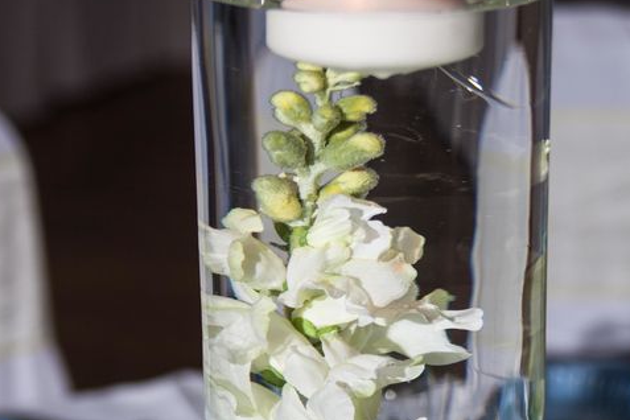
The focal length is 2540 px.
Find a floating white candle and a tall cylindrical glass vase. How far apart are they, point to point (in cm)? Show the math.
Floating white candle: pixel (373, 19), depth ≈ 88.6 cm
Tall cylindrical glass vase: pixel (371, 355), depth ≈ 87.7 cm
Gap in the image plane ≈ 11.8 cm
Depth gap = 88.6 - 87.7 = 0.9 cm
Total distance = √(gap in the image plane² + depth gap²) = √(11.8² + 0.9²) = 11.8 cm
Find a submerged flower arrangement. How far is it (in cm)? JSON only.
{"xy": [330, 400], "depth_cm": 87.7}
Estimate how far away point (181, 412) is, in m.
1.55
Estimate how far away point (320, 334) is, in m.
0.89
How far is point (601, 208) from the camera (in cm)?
224.4
